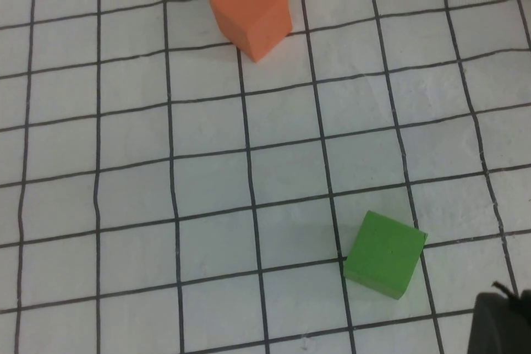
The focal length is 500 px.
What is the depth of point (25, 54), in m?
0.347
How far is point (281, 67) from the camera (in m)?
0.337
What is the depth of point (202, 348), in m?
0.281
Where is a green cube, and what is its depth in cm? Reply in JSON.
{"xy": [384, 254], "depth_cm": 26.2}
